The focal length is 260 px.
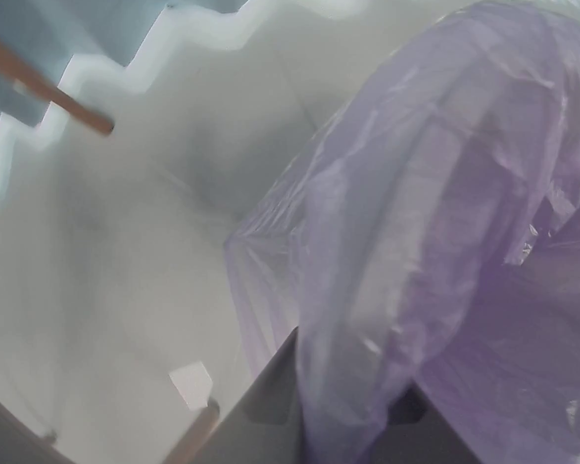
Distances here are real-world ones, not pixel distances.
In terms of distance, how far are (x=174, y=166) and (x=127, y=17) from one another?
241 mm

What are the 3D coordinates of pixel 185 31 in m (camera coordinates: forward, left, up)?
(0.355, 0.197, 0.338)

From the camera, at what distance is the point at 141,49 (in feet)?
1.16

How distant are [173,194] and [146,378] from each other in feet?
0.86

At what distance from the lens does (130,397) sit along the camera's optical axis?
32.5 cm

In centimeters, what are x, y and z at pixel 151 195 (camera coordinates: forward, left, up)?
(34.1, 19.6, 4.6)

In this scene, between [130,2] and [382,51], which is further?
[382,51]

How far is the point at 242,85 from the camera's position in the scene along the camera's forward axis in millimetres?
348

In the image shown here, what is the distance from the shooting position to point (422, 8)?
346 mm

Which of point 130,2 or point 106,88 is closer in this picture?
point 130,2

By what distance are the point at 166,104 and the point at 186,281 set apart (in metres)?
0.26

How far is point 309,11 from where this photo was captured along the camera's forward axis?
1.153ft

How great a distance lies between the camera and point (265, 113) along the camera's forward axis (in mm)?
344

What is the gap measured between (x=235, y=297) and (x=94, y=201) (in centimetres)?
25.8

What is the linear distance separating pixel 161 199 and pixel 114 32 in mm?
256

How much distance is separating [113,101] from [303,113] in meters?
0.32

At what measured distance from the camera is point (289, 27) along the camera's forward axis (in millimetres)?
351

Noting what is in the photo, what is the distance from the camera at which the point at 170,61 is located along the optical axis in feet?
1.16

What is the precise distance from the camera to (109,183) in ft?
1.13

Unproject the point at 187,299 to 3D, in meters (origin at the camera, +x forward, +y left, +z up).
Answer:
(0.330, 0.134, -0.090)
